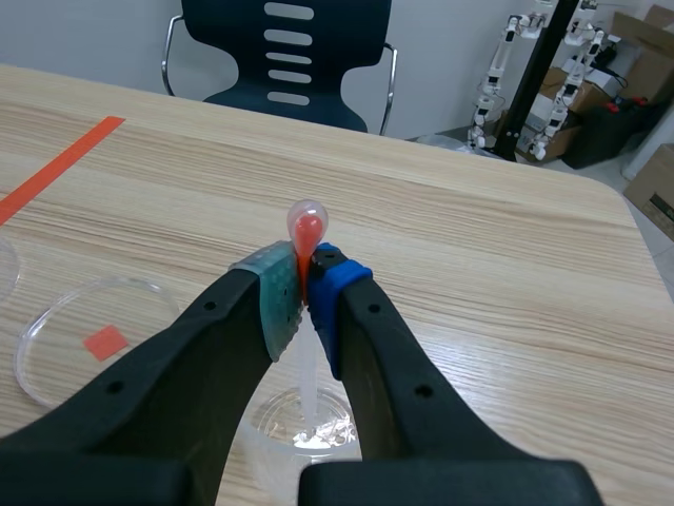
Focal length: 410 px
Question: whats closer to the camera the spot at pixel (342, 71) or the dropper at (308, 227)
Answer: Closer: the dropper at (308, 227)

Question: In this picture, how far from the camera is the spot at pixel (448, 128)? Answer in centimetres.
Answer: Roughly 174.7 centimetres.

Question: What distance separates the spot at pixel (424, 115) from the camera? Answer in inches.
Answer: Looks like 64.7 inches.

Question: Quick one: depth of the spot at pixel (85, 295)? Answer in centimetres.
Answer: 27.5 centimetres or so.

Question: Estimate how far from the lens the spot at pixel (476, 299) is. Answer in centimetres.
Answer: Maybe 31.1 centimetres.

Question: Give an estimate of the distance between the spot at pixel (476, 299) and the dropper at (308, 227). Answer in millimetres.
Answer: About 225 millimetres.

